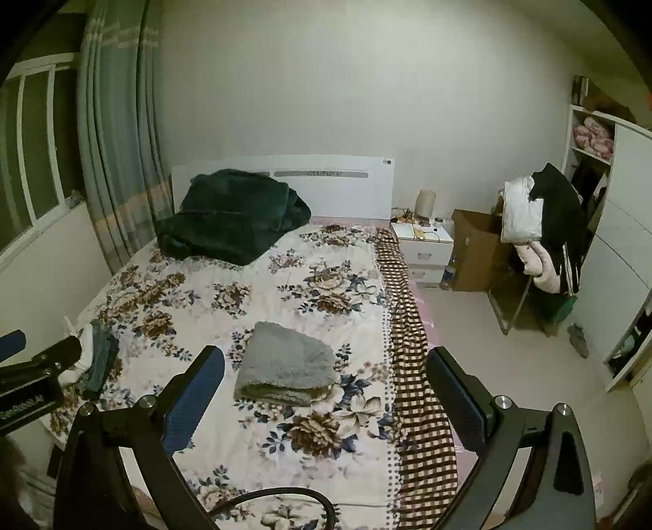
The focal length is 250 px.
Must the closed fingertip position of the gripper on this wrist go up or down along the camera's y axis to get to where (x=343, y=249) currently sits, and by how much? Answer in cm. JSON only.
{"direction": "up", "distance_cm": 18.9}

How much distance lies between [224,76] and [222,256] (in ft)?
4.80

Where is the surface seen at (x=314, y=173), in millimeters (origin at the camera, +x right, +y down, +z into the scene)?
(-72, -781, 1835)

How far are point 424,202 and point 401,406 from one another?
165.8cm

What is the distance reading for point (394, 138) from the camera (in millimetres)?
1661

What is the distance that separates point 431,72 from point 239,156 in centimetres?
168.1

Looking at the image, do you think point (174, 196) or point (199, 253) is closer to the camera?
point (199, 253)

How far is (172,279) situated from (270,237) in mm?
673

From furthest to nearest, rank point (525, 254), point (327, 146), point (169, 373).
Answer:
1. point (327, 146)
2. point (525, 254)
3. point (169, 373)

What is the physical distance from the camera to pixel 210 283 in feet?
3.99

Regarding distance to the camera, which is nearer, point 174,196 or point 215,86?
point 215,86

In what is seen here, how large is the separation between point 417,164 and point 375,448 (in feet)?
6.23

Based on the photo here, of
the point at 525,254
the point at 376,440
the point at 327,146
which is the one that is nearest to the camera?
the point at 376,440

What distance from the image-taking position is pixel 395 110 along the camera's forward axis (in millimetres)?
1523

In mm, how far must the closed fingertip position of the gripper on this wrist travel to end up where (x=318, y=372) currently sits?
678

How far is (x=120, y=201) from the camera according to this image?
1.37 m

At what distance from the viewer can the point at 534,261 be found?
1.24 metres

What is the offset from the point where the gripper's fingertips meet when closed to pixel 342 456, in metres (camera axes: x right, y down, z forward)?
(0.051, 0.482, 0.454)

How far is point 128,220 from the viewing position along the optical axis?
1.50m

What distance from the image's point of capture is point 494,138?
151.1cm

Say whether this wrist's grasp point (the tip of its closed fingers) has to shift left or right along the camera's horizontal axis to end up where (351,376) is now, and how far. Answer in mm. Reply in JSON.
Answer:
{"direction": "right", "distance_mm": 94}

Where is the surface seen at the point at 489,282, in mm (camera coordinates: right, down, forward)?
(1472, 67, 1891)

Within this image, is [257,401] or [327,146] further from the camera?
[327,146]

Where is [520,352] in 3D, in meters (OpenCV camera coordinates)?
(1.499, 0.592, 1.416)

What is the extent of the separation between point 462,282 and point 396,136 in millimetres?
1302

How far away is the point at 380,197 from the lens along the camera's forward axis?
6.181ft

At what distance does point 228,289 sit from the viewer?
1190 mm
